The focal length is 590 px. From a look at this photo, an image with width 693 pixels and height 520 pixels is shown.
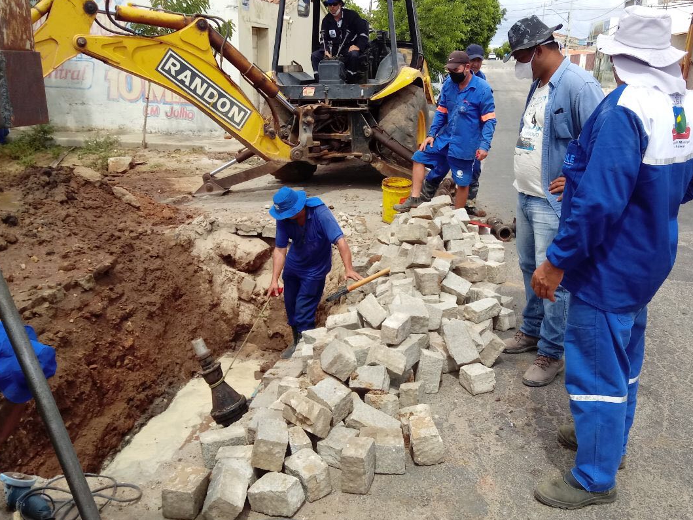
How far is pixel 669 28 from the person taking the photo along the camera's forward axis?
2.42m

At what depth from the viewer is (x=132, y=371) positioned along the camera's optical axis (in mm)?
5685

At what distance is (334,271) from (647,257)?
428cm

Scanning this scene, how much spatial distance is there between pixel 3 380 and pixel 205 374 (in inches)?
45.3

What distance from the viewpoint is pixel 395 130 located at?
7.99 metres

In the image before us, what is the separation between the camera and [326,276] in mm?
5890

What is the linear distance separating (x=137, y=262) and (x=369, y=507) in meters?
4.35

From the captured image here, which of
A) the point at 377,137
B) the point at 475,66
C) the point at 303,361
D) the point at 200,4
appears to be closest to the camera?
the point at 303,361

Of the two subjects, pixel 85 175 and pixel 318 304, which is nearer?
pixel 318 304

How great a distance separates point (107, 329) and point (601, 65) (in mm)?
30953

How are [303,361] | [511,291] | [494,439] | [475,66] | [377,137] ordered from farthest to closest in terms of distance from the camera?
[377,137] > [475,66] > [511,291] > [303,361] > [494,439]

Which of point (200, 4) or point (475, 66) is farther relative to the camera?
point (200, 4)

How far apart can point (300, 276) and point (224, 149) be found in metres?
8.27

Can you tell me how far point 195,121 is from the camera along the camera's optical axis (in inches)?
568

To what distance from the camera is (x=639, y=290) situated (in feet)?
8.07

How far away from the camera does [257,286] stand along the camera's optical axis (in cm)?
673

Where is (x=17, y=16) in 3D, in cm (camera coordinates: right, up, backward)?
(-83, 62, -150)

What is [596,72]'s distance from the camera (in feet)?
97.9

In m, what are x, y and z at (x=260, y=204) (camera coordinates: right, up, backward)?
(-1.13, 0.74, -7.81)

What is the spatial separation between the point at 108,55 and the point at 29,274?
270 centimetres

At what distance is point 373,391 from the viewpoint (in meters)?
3.45

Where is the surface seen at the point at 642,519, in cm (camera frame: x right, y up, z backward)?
(134, -117, -265)

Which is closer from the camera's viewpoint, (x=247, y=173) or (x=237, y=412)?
(x=237, y=412)
